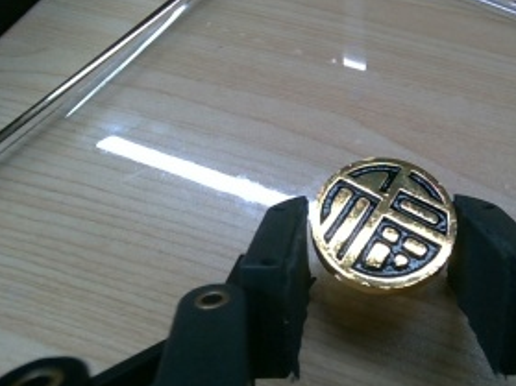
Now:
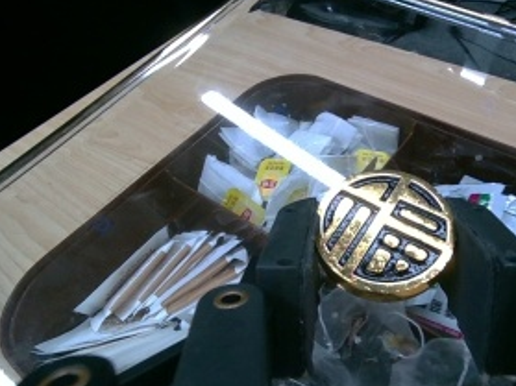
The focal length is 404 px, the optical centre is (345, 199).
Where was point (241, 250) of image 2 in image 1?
out of view
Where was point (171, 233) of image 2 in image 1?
out of view
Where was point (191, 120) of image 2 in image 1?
out of view
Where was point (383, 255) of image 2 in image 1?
moved
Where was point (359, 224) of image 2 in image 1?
moved
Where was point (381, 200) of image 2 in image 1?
moved
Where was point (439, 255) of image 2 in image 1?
moved
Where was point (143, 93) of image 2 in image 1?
out of view
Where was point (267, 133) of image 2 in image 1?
out of view
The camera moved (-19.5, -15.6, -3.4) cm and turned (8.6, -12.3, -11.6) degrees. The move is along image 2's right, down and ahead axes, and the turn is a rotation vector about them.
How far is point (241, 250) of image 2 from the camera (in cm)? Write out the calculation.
In image 1: out of view, so can't triangulate
Depth ≈ 24.9 cm
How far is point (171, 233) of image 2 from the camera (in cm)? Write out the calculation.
In image 1: out of view, so can't triangulate
Depth ≈ 26.6 cm
